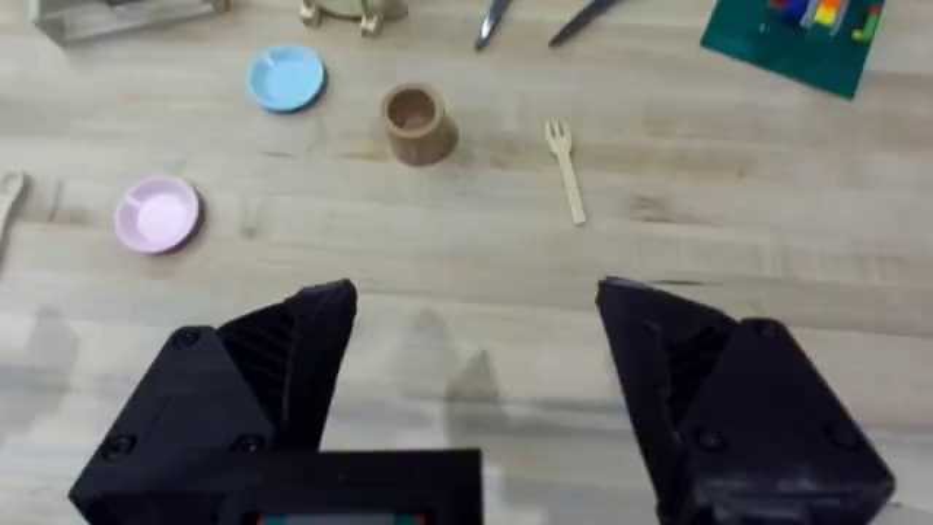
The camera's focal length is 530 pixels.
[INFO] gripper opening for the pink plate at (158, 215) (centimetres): 8.5
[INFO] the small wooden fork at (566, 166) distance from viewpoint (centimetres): 52.3
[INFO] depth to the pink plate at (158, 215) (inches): 20.3
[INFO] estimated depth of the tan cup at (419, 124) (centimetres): 51.2
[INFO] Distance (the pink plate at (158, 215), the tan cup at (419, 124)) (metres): 0.267
